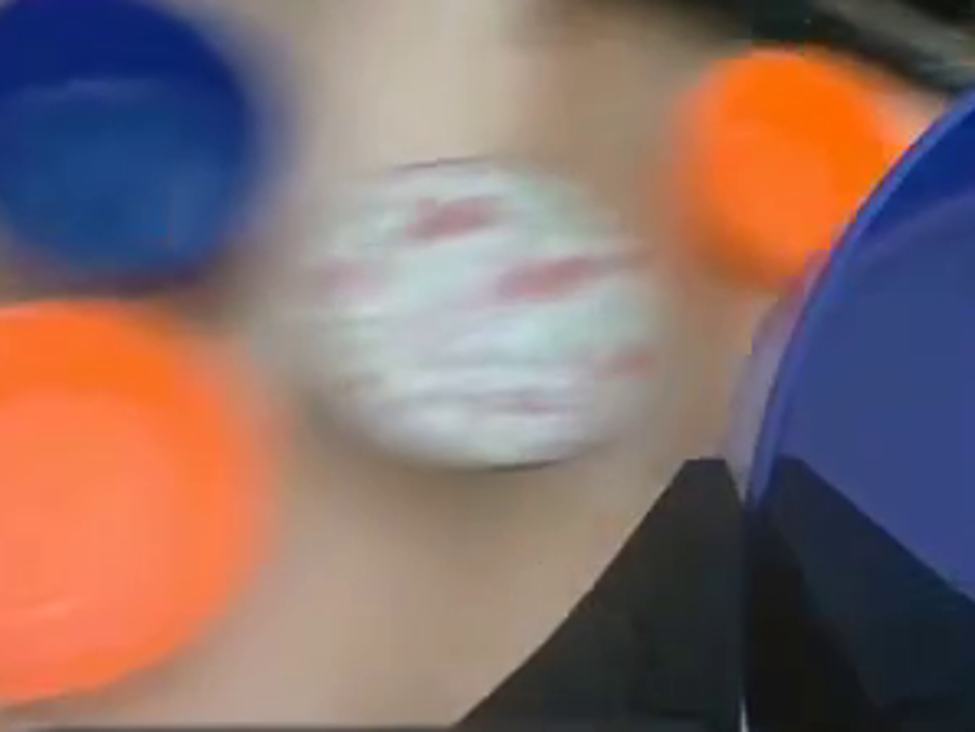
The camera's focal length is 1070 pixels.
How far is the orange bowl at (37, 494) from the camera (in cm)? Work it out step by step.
Physical span ≈ 12.8 cm
Edges: (2, 311), (66, 693)
Span in pixels = √((66 − 2)² + (693 − 311)²) = 387 px
Depth = focal length × physical span ÷ span in pixels = 1070 × 12.8 ÷ 387 = 35.4 cm
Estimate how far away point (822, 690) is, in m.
0.073
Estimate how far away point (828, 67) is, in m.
0.574
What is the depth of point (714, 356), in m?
0.474
